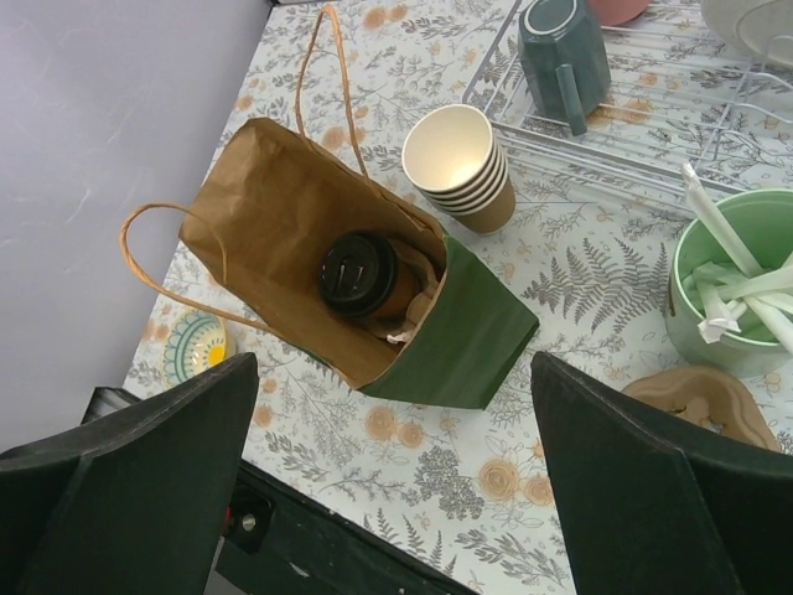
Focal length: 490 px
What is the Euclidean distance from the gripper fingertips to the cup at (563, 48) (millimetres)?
roughly 417mm

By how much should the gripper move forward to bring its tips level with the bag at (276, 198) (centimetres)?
roughly 26.9cm

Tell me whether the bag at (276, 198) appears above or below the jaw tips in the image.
above

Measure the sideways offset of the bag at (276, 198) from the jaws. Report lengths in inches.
left 4.2in

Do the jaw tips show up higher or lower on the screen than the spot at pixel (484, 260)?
lower

